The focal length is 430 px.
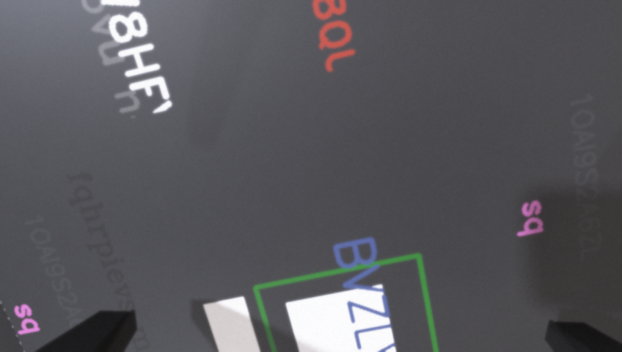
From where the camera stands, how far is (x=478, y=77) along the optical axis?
116 mm

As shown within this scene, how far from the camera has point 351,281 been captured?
0.134 m

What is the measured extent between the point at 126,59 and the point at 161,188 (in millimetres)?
37

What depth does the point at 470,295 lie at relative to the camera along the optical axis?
13.4 cm

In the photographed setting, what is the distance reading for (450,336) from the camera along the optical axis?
0.454 feet

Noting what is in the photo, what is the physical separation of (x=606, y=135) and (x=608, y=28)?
0.093ft

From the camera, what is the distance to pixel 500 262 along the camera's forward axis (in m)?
0.131

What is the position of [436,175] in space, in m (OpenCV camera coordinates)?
(0.036, 0.000, 0.124)

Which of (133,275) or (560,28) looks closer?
(560,28)

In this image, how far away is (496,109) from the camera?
119 millimetres

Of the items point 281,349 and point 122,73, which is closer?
point 122,73

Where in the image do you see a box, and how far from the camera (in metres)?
[312, 171], 0.125 metres

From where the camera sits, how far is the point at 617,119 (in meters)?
0.119

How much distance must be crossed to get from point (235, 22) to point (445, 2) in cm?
5.5

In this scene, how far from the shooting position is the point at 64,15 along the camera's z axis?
0.375ft

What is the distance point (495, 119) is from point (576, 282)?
0.058m

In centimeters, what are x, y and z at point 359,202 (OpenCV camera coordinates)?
(1.4, 0.8, 12.7)
